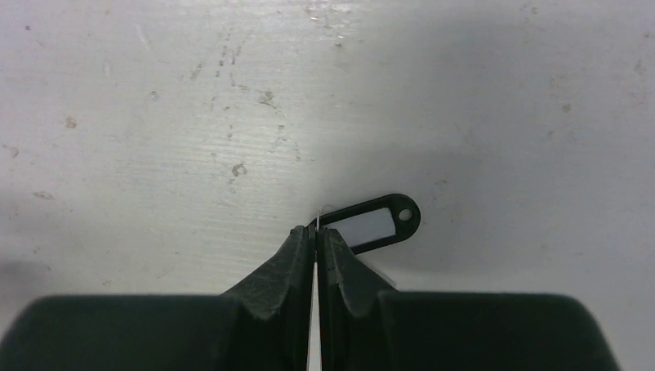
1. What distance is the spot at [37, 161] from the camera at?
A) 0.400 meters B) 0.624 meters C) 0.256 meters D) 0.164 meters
D) 0.164 meters
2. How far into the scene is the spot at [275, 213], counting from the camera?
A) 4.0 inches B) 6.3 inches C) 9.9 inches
B) 6.3 inches
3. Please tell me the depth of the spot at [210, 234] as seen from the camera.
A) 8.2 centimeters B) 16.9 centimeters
B) 16.9 centimeters
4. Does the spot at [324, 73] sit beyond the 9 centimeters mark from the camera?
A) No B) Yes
B) Yes
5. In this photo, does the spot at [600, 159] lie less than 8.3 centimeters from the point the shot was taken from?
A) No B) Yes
A) No
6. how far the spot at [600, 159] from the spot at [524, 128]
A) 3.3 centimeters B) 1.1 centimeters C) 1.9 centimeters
A) 3.3 centimeters
